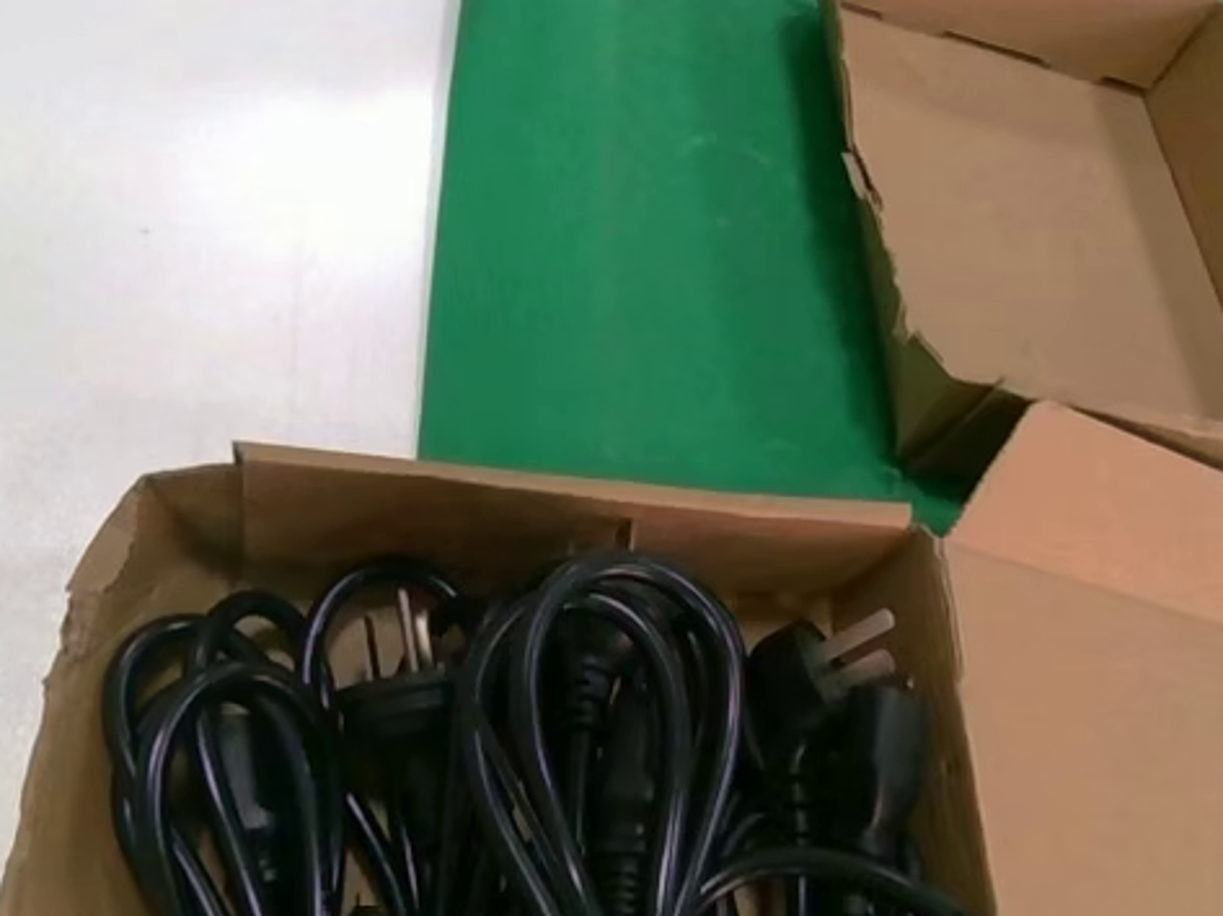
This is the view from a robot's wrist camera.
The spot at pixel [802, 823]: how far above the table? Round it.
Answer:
4cm
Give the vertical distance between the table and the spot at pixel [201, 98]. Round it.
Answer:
0cm
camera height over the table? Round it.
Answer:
27cm
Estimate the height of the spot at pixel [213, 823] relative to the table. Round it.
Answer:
3cm
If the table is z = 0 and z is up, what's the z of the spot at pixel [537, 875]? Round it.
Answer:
7cm
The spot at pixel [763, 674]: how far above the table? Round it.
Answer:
3cm
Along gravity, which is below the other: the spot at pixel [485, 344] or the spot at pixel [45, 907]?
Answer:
the spot at pixel [485, 344]
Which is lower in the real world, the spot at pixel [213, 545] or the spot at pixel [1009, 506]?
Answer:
the spot at pixel [213, 545]
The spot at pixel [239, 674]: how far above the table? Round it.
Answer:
4cm
